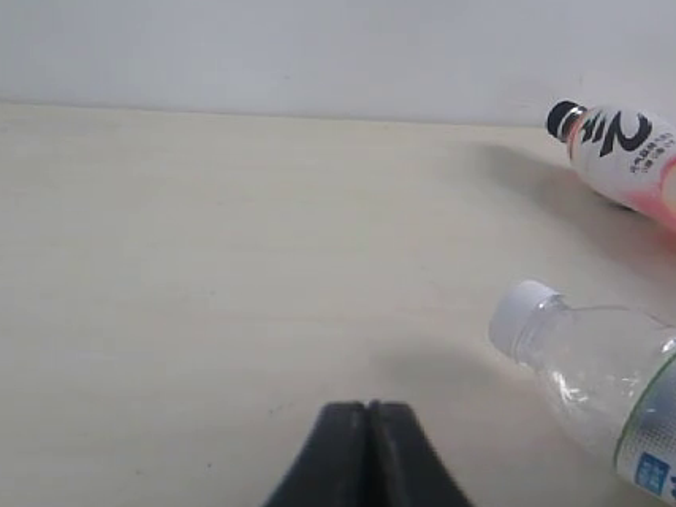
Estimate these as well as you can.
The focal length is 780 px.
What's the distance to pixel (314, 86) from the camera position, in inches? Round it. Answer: 26 inches or so.
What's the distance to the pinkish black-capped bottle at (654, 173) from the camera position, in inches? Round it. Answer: 20 inches or so.
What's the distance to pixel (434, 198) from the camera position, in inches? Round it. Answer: 22 inches or so.
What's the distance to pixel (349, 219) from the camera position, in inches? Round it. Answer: 21 inches or so.
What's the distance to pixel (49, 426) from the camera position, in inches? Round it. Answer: 14 inches or so.
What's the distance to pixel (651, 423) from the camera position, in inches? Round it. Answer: 11 inches or so.
